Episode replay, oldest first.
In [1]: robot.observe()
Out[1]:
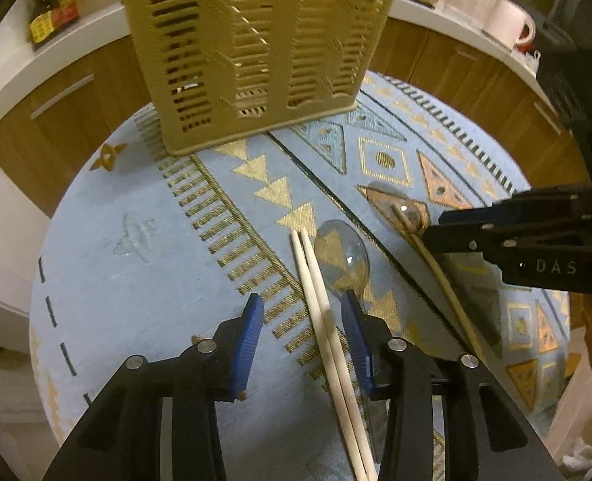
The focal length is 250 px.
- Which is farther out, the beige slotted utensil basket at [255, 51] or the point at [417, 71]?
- the point at [417, 71]
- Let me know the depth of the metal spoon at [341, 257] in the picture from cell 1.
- 6.3 inches
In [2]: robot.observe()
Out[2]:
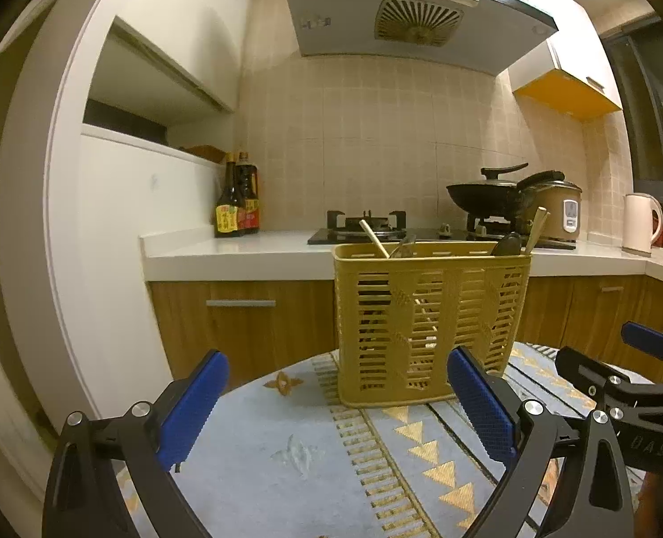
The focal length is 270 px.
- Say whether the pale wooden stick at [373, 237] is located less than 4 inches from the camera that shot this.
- no
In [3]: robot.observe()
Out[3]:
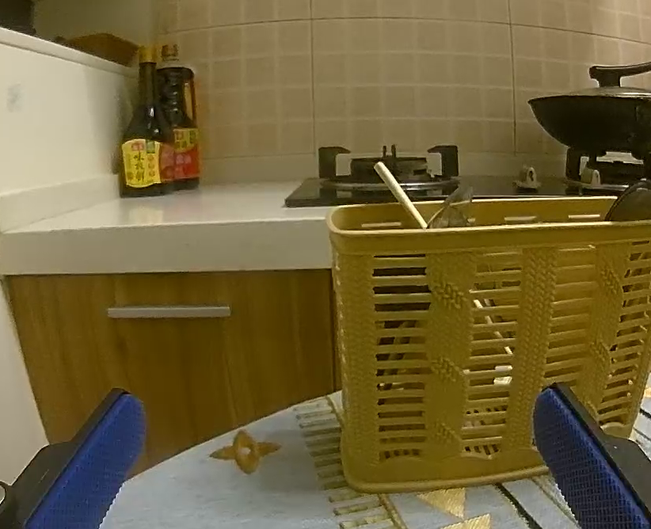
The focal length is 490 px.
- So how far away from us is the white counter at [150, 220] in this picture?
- 19.9 inches
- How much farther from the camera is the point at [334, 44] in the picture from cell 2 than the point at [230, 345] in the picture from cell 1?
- 29.3 inches
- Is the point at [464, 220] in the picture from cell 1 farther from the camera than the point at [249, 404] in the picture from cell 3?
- no
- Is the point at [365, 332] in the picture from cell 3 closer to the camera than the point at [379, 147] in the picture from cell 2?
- yes
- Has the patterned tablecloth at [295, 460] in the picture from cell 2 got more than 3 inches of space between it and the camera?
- yes
